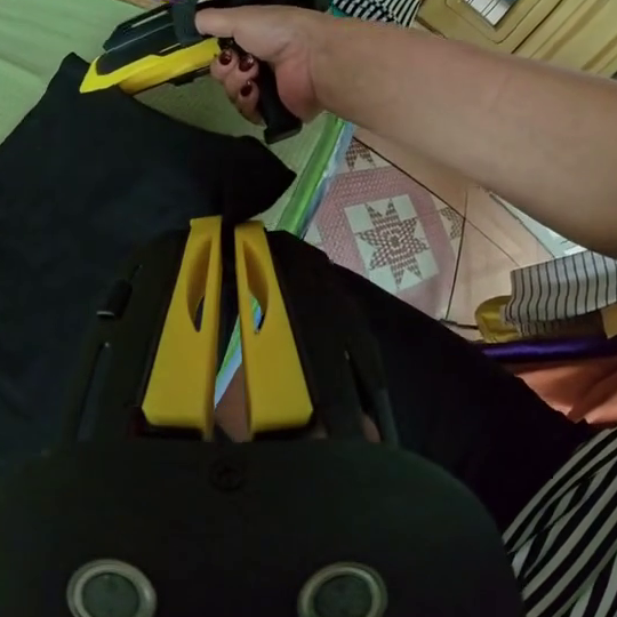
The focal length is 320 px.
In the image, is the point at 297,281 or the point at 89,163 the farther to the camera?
the point at 89,163

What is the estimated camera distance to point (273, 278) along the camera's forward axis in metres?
0.097

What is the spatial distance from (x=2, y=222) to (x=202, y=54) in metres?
0.223

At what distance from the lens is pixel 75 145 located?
0.620ft

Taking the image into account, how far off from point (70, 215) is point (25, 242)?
0.172ft

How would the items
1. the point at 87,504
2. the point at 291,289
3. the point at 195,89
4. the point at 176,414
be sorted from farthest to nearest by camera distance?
the point at 195,89, the point at 291,289, the point at 176,414, the point at 87,504

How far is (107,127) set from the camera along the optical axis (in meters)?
0.190

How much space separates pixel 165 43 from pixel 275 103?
3.87 inches

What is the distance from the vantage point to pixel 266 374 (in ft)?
0.249

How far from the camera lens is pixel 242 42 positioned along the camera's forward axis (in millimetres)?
149

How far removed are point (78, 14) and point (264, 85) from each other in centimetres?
35.7

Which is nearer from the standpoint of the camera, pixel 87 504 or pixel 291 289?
pixel 87 504

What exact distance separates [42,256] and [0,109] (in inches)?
7.37

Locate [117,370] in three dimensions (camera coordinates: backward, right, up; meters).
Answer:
(-0.067, -0.043, -0.016)

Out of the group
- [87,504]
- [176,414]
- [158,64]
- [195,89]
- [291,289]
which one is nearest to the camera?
[87,504]

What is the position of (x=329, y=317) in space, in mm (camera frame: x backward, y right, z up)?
(-90, 6, -2)

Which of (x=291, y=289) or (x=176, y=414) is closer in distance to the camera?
(x=176, y=414)

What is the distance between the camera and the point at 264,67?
0.559ft

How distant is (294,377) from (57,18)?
1.680ft

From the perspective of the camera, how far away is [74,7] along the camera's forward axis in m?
0.221

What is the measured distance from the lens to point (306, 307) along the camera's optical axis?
9.1cm

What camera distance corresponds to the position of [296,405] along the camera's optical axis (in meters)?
0.072

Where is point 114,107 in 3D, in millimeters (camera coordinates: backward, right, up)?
(-184, -147, 153)
